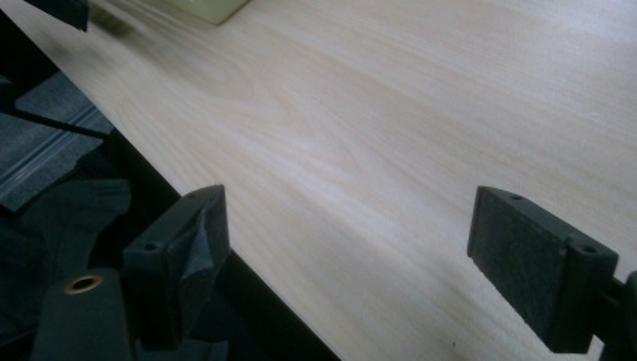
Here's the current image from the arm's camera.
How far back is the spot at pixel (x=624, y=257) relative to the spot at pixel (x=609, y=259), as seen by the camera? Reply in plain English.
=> Subtracting the depth of the spot at pixel (x=609, y=259) from that of the spot at pixel (x=624, y=257) gives 5.2 centimetres.
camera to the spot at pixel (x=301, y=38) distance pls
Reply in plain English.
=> The scene depth at the spot at pixel (x=301, y=38) is 19.7 centimetres.
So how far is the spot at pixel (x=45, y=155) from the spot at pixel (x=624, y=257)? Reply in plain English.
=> Measured point to point, the spot at pixel (x=45, y=155) and the spot at pixel (x=624, y=257) are 144.0 centimetres apart.
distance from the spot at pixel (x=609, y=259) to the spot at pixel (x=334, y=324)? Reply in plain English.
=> The vector from the spot at pixel (x=609, y=259) to the spot at pixel (x=334, y=324) has a length of 8.6 centimetres.
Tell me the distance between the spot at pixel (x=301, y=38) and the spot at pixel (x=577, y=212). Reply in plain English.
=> From the spot at pixel (x=301, y=38) to the spot at pixel (x=577, y=212) it is 16.5 centimetres.
